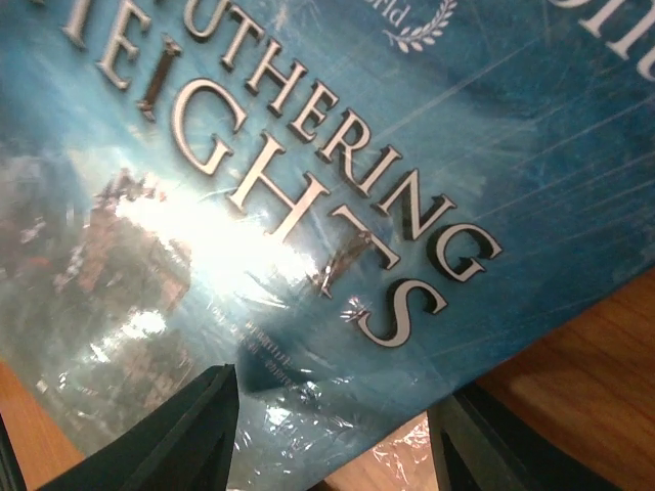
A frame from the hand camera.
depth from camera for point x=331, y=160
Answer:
It's 8.0 cm away.
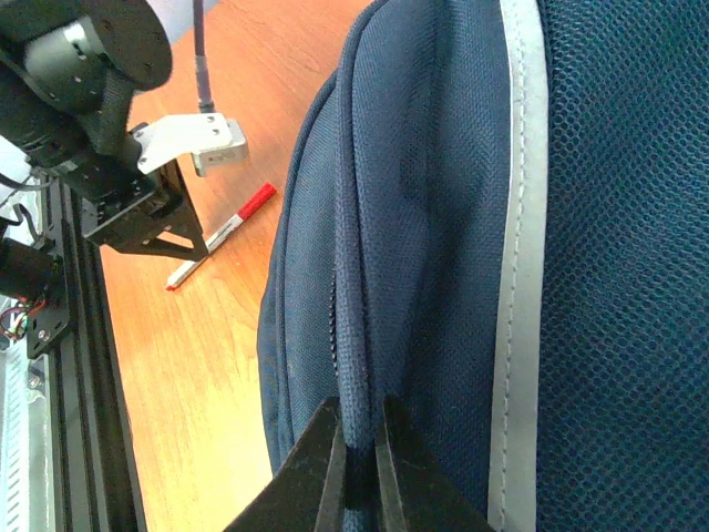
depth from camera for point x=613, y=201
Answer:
It's 11.5 cm away.
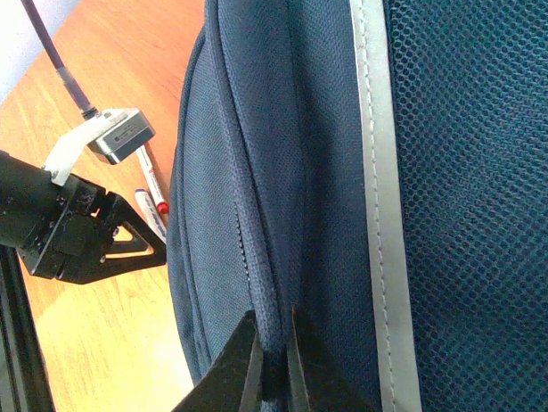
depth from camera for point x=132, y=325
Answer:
It's 31.4 cm away.
